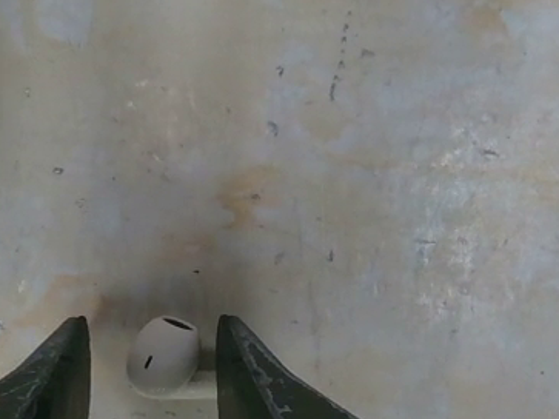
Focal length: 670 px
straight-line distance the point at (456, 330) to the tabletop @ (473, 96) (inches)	2
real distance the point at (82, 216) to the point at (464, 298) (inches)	3
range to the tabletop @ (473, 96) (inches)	6
